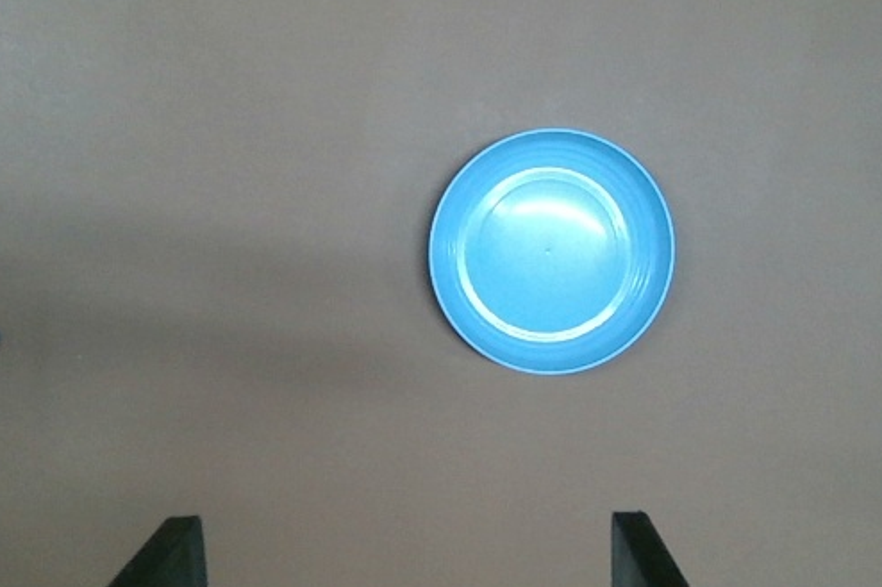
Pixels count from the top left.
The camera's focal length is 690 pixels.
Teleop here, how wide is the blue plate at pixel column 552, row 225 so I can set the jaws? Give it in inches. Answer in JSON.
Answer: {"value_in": 7.8}
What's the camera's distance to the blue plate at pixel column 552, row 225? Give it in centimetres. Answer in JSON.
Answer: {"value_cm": 56.6}
